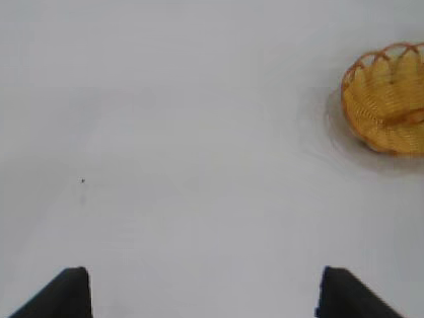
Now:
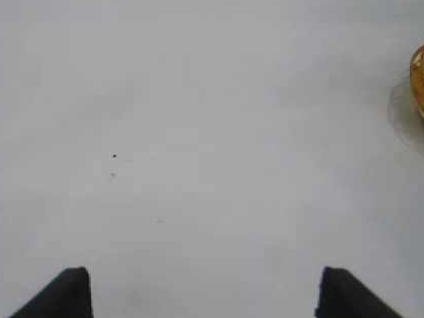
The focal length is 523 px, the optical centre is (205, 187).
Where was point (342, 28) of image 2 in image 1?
[285, 28]
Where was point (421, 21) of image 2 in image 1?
[357, 16]
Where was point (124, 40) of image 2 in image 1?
[81, 52]
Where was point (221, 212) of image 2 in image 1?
[184, 228]
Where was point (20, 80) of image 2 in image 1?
out of view
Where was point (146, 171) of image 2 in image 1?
[116, 193]
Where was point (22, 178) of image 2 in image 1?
[6, 208]
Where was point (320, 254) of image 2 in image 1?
[267, 262]
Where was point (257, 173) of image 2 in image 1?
[213, 188]
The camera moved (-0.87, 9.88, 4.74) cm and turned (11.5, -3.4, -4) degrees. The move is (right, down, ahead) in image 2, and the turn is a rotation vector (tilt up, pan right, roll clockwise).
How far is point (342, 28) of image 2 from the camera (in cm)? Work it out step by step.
In image 1: (285, 28)
Lens distortion: small
With the camera's turn undone = (285, 28) rotated by (-11.5, 3.4, 4) degrees = (321, 143)
Shift in y = 143 - 28 = 115 px
Pixels from centre = 143 - 187 = -44 px
Depth = (focal length * move down - pixels from centre * move ahead) / shift = (523 * 9.88 - (-44) * 4.74) / 115 = (5167.24 - (-208.56)) / 115 = 5375.8 / 115 = 46.7 cm
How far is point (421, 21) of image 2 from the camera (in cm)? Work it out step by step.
In image 1: (357, 16)
Lens distortion: small
With the camera's turn undone = (357, 16) rotated by (-11.5, 3.4, 4) degrees = (392, 136)
Shift in y = 136 - 21 = 115 px
Pixels from centre = 136 - 187 = -51 px
Depth = (focal length * move down - pixels from centre * move ahead) / shift = (523 * 9.88 - (-51) * 4.74) / 115 = (5167.24 - (-241.74)) / 115 = 5408.98 / 115 = 47.0 cm
